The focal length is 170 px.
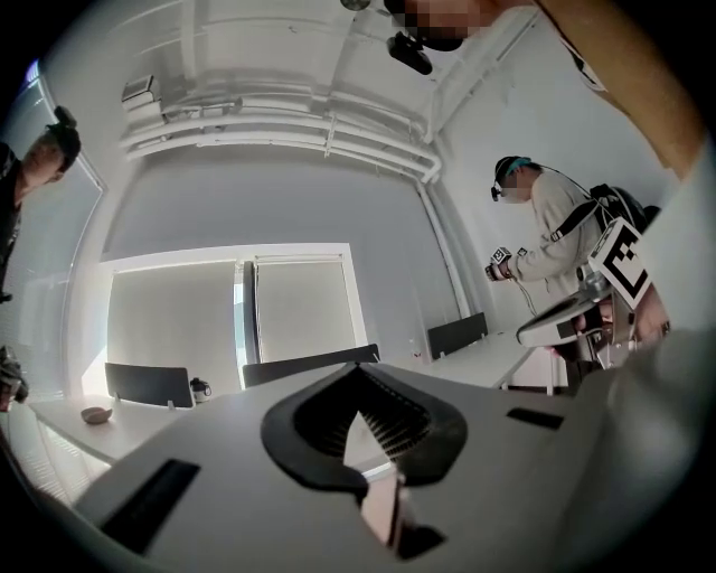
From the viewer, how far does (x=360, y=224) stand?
145.6 centimetres

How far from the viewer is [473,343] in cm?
132.0

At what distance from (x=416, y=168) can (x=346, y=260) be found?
61.56 inches

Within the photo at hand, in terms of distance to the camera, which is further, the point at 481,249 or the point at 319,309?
the point at 481,249

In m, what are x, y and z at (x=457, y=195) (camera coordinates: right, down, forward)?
(1.362, -1.238, 1.946)

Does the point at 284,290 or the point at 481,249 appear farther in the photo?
the point at 481,249

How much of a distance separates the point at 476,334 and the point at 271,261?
1.907 m

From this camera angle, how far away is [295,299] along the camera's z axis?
4.037ft

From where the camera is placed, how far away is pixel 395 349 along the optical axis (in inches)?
46.75

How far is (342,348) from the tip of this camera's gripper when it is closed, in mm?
1204

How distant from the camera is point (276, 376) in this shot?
2.624 ft

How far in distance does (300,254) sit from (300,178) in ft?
2.565

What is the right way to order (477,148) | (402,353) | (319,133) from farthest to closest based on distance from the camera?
(477,148), (319,133), (402,353)

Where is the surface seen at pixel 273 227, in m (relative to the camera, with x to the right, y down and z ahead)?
(-0.623, -0.434, 1.147)

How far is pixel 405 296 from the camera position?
137.5 cm

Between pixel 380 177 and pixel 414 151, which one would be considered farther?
pixel 380 177

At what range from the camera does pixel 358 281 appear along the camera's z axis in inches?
48.67

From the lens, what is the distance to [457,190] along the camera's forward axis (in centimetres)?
193.5

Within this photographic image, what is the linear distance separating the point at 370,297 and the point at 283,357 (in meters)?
0.757

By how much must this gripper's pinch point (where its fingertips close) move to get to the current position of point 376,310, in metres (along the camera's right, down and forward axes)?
(0.135, 0.130, 1.121)

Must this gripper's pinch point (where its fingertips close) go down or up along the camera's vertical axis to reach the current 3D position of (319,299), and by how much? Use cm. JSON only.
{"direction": "down", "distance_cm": 5.3}

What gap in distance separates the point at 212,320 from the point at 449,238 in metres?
2.368

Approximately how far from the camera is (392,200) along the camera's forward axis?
5.748 feet

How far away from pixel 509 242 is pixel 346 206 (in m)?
1.754

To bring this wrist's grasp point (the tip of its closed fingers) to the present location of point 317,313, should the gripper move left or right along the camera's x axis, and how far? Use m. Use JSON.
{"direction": "left", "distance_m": 0.311}

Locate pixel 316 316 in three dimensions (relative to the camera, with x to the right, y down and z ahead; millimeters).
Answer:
(-311, 230, 1243)

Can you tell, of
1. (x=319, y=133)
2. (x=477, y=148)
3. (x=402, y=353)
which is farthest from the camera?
(x=477, y=148)
